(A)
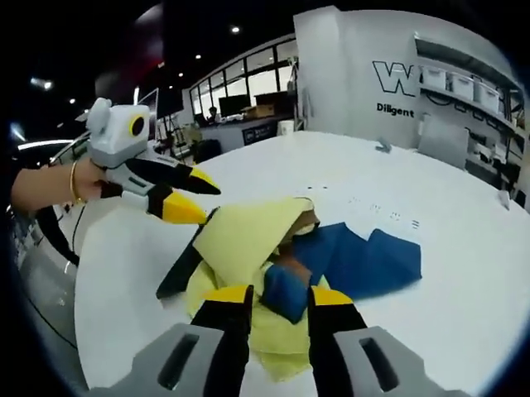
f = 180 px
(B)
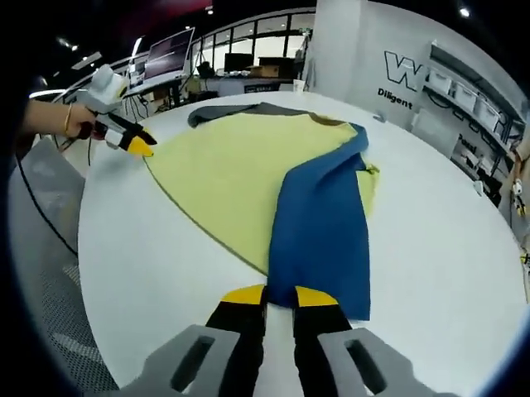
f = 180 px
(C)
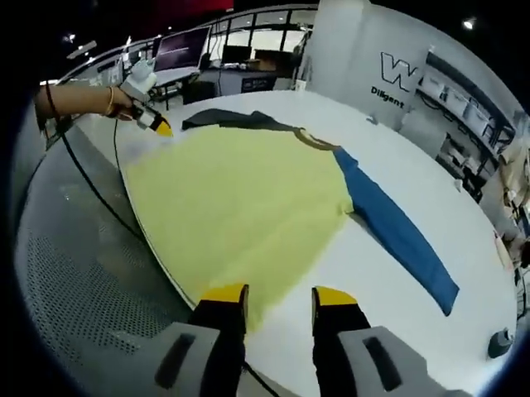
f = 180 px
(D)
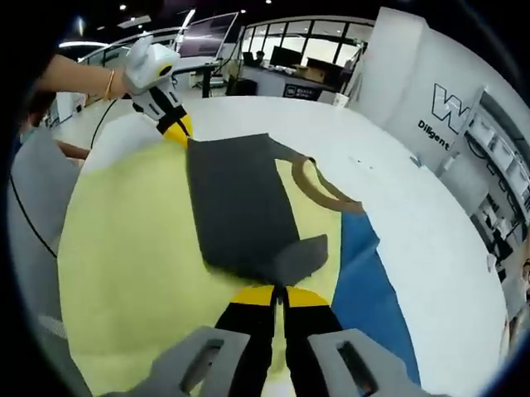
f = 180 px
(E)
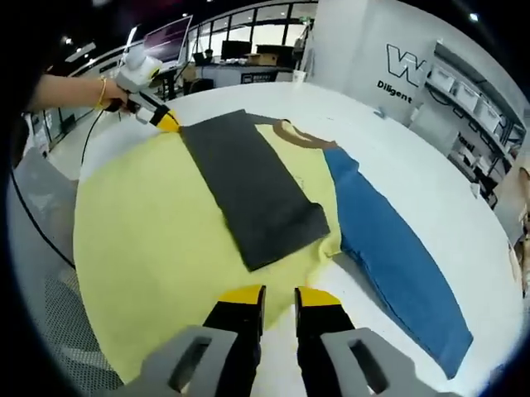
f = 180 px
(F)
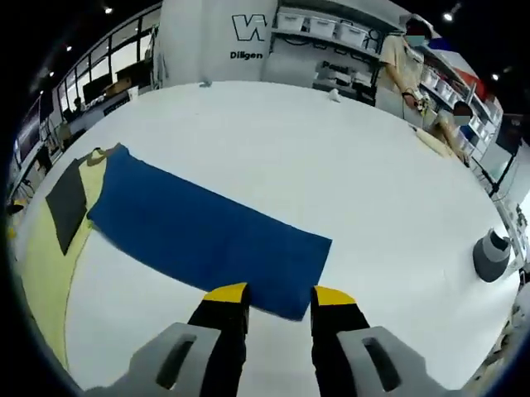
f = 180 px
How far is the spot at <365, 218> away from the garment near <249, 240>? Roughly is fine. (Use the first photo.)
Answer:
8 inches
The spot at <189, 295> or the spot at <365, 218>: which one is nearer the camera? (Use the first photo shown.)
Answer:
The spot at <189, 295>
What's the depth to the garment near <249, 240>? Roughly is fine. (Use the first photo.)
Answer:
6 inches
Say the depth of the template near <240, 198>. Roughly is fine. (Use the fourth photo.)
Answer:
8 inches
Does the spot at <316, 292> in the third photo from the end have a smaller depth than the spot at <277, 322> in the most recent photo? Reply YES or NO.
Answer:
NO
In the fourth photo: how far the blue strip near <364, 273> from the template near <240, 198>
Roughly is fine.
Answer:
7 inches
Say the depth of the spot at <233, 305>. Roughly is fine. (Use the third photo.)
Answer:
3 inches
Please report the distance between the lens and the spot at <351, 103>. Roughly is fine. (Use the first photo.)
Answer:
78 inches
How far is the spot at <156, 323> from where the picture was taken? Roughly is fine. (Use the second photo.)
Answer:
4 inches
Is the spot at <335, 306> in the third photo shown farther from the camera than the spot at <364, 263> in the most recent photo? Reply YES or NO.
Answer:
NO
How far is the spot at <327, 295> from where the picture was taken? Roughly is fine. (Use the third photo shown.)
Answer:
4 inches
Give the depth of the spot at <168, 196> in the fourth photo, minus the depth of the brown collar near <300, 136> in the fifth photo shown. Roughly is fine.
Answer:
-4 inches
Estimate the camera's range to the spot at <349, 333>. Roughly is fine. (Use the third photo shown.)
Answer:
2 inches
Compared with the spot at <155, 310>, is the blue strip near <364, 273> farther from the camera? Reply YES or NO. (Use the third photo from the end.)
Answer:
YES
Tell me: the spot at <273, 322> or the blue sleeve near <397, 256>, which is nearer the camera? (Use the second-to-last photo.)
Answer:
The spot at <273, 322>
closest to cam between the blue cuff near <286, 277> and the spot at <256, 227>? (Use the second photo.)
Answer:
The blue cuff near <286, 277>
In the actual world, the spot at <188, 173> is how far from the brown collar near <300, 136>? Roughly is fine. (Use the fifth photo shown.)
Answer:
8 inches
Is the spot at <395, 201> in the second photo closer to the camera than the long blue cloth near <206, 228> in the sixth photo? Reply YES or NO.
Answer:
NO
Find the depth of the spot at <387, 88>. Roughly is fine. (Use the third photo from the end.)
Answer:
61 inches
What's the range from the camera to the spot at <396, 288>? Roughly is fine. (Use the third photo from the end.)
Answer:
7 inches
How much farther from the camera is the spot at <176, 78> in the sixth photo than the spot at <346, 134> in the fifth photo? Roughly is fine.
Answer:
53 inches
